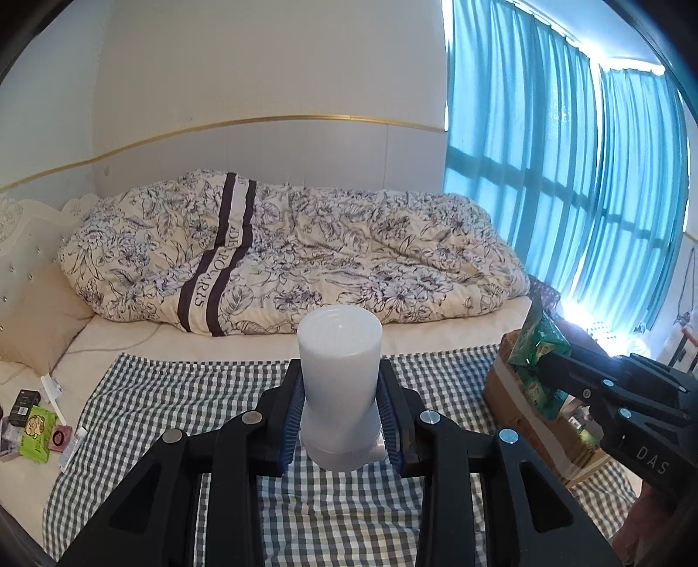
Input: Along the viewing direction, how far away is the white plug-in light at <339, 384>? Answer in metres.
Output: 0.093 m
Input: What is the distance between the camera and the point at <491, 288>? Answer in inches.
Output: 25.9 in
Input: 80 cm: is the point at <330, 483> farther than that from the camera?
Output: Nope
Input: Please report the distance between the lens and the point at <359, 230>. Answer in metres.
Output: 0.892 m
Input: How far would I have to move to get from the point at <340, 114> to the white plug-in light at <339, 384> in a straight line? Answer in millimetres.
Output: 1343 mm
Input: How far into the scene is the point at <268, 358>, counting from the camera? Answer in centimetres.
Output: 56.7 cm
